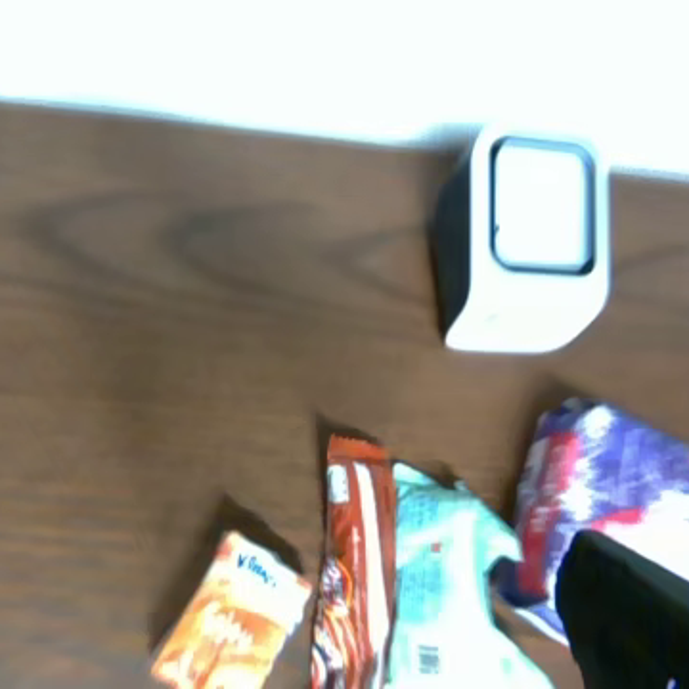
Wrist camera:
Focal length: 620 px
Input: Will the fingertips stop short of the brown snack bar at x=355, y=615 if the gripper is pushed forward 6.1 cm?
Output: yes
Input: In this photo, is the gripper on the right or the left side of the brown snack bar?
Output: left
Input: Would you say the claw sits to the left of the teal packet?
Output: yes
